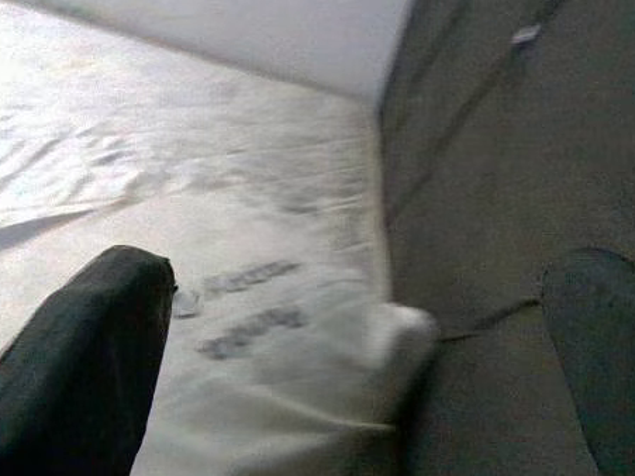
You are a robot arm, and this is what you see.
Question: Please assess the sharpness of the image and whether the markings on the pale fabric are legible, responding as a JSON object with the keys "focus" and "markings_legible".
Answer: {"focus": "blurry", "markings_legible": false}

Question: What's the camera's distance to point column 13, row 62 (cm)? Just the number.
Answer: 97

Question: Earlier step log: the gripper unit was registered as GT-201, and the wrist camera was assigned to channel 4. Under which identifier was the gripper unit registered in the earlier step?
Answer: GT-201

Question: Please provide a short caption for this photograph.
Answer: Gripper above pale fabric

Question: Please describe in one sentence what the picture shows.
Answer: Two dark gripper fingers frame a view of rumpled, pale fabric with blurred dark markings, beside a dark grey surface on the right.

